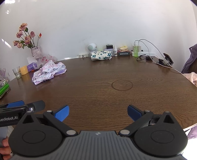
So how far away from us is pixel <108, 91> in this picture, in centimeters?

Roughly 29 centimeters.

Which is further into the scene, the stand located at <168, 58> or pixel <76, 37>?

Pixel <76, 37>.

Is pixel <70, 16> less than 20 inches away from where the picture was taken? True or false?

False.

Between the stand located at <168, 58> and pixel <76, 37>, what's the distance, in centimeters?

Roughly 81 centimeters.

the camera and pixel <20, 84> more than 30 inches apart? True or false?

False.

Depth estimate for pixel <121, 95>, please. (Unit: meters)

Roughly 0.27 meters.

